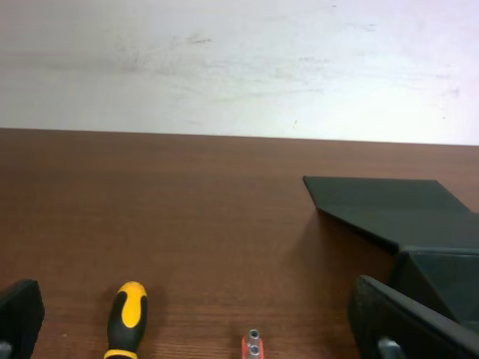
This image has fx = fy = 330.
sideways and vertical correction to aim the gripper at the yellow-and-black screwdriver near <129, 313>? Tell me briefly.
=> Move 52 mm to the left and 130 mm down.
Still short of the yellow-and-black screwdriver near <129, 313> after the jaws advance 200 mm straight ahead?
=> No.
